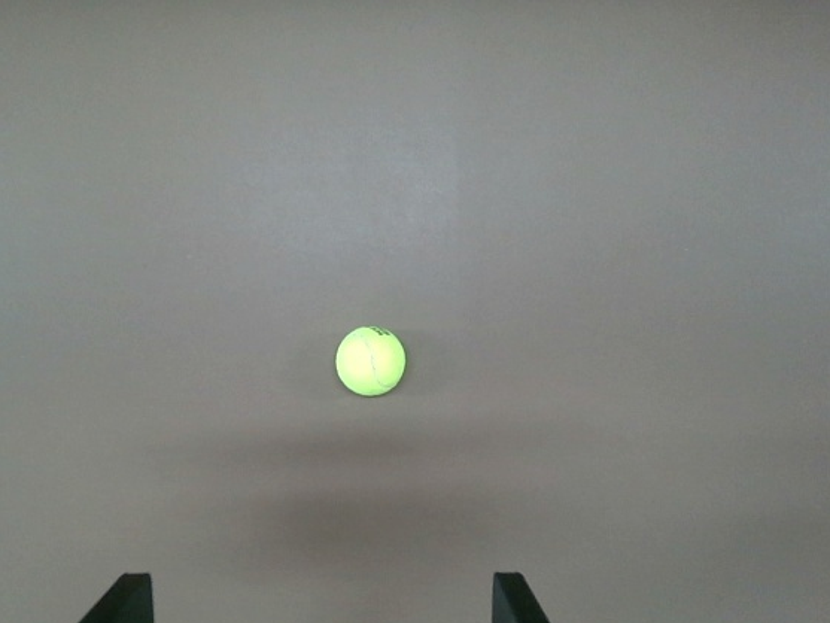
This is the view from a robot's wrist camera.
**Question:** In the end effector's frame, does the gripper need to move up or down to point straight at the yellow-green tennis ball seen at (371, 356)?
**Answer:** Up.

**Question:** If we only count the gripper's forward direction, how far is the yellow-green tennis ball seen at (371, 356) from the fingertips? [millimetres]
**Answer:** 366 millimetres.

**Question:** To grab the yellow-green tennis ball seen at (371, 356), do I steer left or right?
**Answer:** Right.

